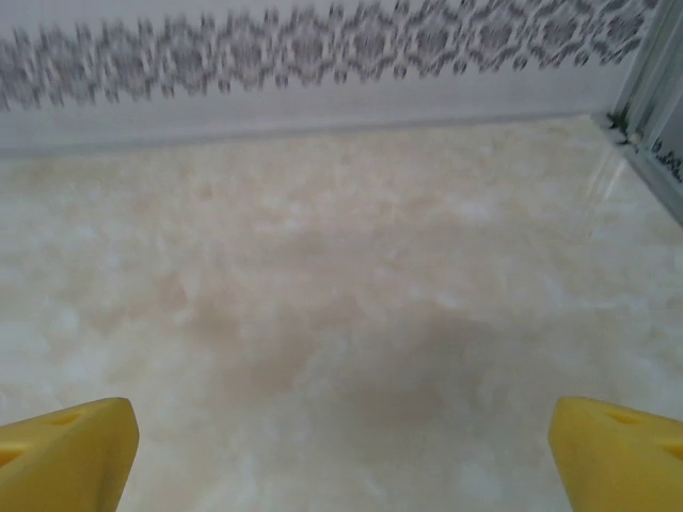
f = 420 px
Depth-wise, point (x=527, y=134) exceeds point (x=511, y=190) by 2.1 in.
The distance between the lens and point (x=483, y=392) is 9.2 in.
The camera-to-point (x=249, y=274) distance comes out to 12.0 in.
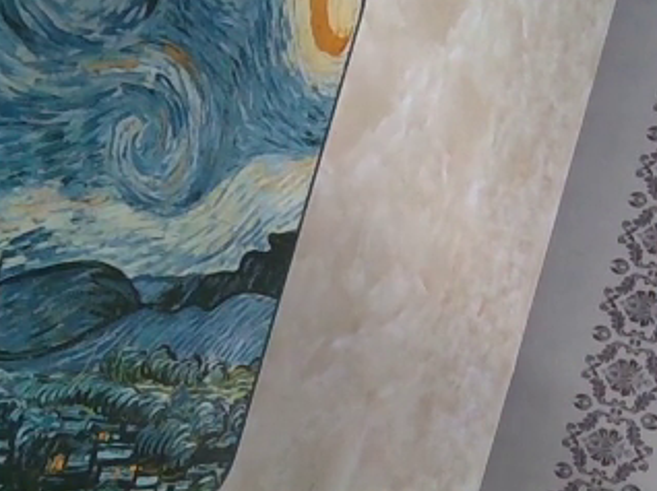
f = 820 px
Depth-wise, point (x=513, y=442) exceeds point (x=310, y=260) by 14.1 in.
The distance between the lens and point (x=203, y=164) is 5.7 in.
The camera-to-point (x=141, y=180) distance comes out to 5.2 in.
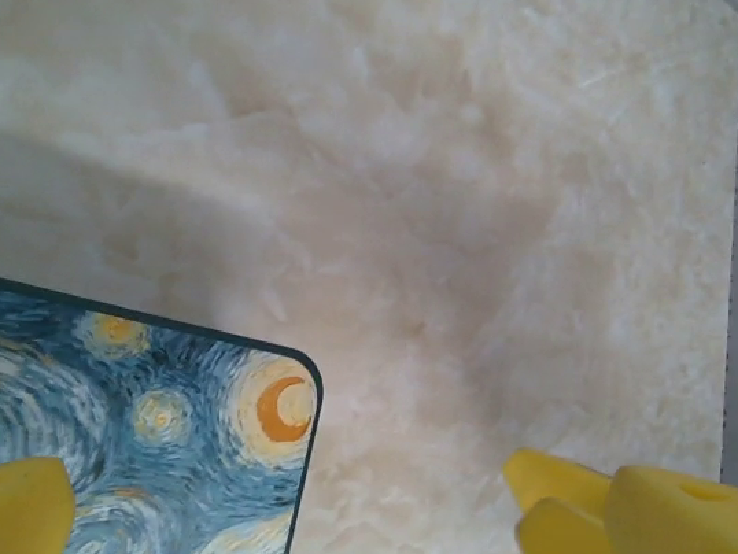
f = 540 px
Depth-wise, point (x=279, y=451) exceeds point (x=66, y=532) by 2.7 in.
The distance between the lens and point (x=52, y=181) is 7.5 in.
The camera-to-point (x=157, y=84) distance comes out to 8.4 in.
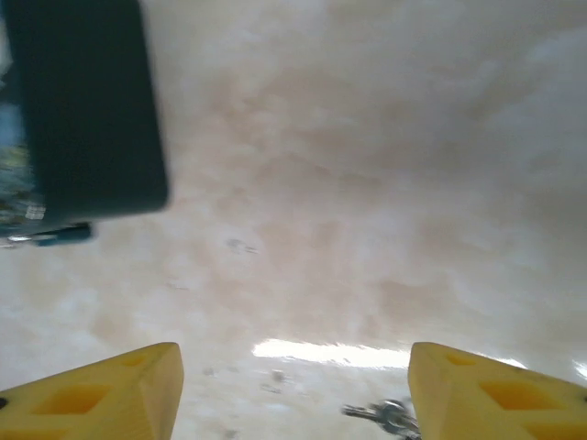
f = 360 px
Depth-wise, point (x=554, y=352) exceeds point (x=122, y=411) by 2.7 in.
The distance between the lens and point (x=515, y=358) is 5.5 in.
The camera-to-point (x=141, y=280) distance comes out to 8.8 in.
